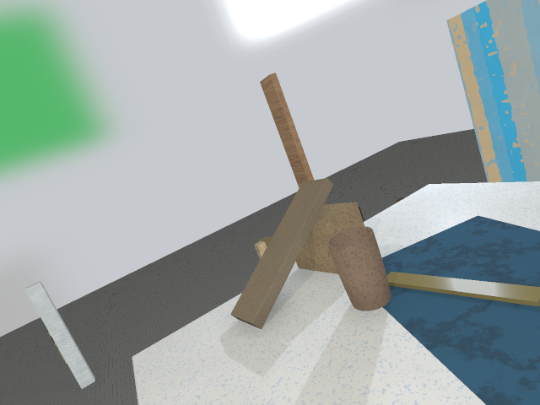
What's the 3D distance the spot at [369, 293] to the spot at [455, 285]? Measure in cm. 9 cm.
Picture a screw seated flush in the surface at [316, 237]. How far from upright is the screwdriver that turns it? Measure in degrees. 90 deg.
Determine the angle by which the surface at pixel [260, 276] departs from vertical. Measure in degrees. 61 deg.
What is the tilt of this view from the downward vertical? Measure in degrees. 79 deg.
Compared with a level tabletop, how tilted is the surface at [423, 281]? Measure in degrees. 0 deg.
